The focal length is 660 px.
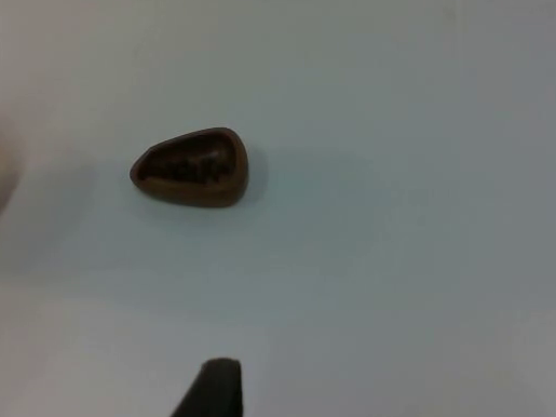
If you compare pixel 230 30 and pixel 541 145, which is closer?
pixel 541 145

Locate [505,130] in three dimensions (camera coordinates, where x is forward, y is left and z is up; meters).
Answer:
(0.560, -0.191, 0.066)

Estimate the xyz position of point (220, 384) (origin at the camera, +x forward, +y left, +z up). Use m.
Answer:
(0.104, 0.009, -0.028)

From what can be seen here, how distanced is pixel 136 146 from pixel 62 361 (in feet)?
0.685

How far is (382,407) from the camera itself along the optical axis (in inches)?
15.76

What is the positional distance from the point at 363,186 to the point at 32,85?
1.111ft

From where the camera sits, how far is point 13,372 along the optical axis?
43.0 centimetres

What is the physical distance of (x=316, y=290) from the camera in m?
0.461

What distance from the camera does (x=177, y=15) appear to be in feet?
2.320

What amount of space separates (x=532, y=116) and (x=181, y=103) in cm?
30.8

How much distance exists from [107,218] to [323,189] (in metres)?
0.172

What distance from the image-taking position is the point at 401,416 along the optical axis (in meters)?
0.396

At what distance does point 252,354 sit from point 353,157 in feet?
0.655

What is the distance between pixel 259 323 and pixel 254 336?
0.035 ft

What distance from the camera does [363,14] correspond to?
2.262ft

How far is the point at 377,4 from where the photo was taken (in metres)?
0.700

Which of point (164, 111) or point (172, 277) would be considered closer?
point (172, 277)

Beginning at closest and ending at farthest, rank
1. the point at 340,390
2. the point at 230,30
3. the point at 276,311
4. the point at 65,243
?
the point at 340,390 < the point at 276,311 < the point at 65,243 < the point at 230,30

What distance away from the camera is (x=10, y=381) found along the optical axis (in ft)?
1.395

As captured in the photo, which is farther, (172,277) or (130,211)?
(130,211)

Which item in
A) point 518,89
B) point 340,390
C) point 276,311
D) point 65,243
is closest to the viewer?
point 340,390

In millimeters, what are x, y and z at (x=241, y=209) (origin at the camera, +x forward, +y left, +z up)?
(516, 29, 0)

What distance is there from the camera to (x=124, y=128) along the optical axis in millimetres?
589
